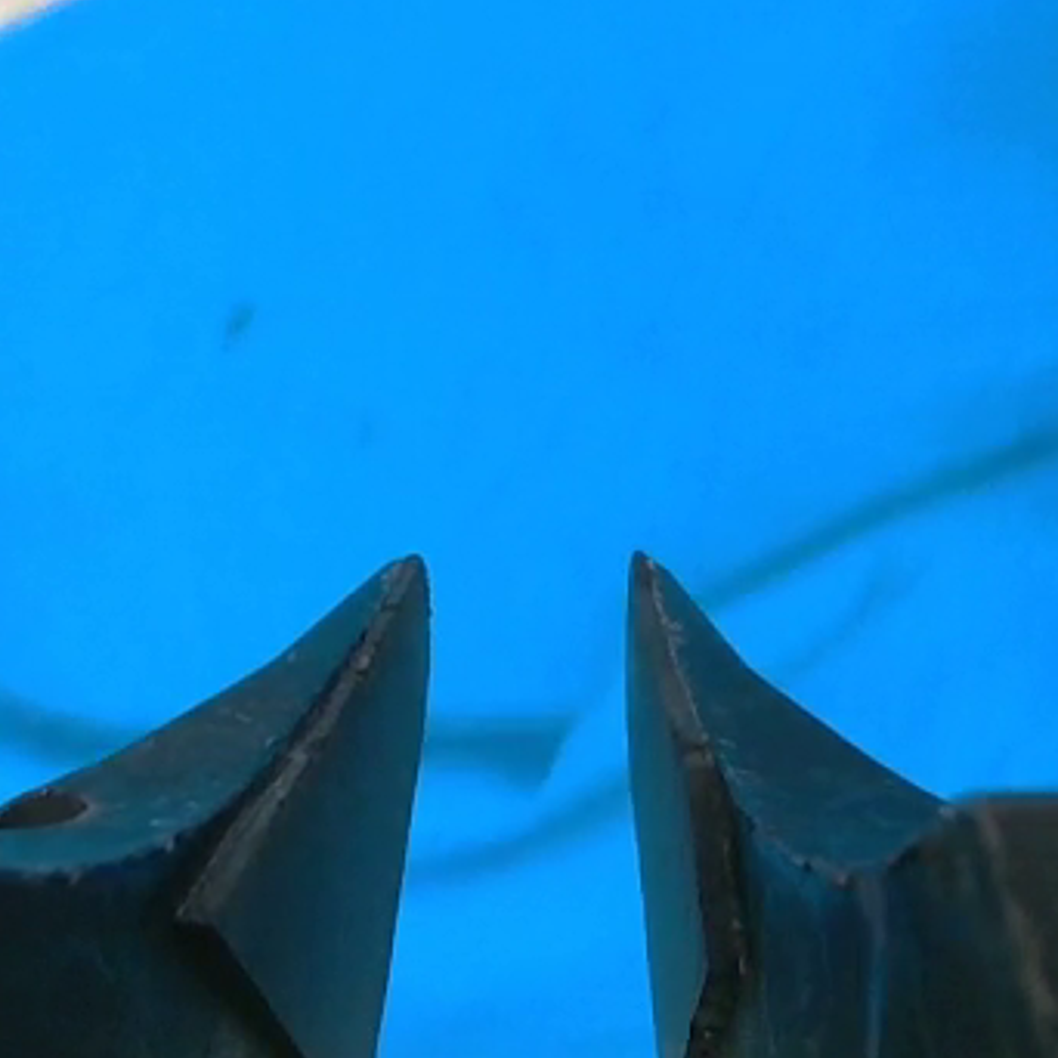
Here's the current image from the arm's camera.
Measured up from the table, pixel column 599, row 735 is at zero centimetres.
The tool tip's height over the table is twelve centimetres.
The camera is twenty-five centimetres above the table.
